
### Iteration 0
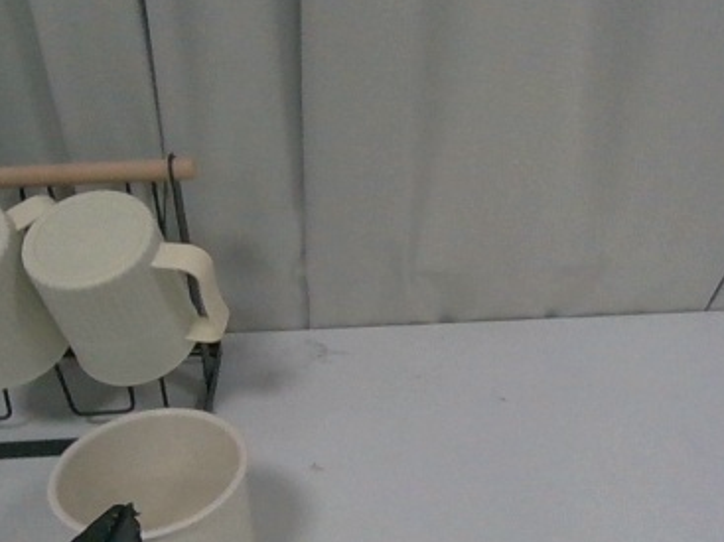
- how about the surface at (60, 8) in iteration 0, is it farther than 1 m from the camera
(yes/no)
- no

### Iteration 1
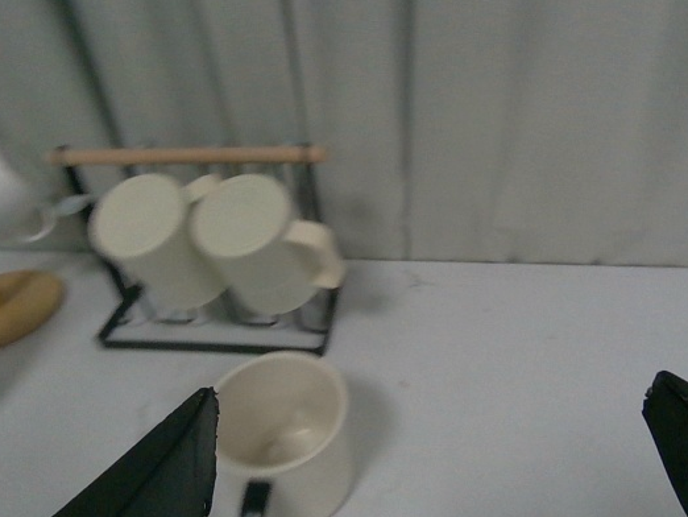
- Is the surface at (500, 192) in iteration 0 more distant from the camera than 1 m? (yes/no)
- no
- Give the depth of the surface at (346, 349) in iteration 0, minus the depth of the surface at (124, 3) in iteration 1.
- 0.196 m

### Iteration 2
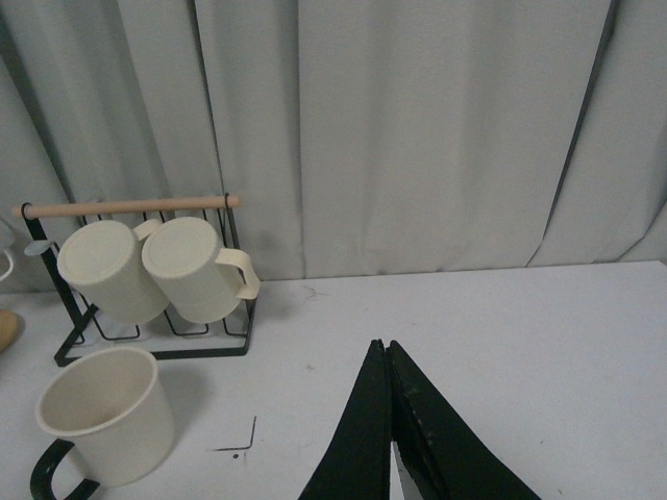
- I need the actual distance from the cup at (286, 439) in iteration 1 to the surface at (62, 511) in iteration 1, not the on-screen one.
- about 0.365 m
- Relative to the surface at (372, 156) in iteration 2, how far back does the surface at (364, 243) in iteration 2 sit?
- about 0.086 m
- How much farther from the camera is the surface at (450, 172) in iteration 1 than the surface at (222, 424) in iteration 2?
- 0.071 m
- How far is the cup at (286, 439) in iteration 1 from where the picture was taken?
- about 0.416 m
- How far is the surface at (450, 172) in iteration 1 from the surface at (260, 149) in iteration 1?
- about 0.174 m
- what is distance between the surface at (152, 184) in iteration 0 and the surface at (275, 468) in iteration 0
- about 0.200 m
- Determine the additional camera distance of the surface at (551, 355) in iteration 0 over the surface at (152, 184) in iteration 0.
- about 0.093 m
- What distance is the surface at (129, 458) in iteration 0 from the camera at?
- about 0.414 m
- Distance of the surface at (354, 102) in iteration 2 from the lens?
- about 0.453 m
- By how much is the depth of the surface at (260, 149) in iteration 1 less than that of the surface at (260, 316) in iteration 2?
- 0.118 m
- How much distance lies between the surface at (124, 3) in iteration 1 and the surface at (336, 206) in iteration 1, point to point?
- about 0.252 m
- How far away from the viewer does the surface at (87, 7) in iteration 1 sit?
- about 0.456 m
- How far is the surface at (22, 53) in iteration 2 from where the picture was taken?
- about 0.428 m
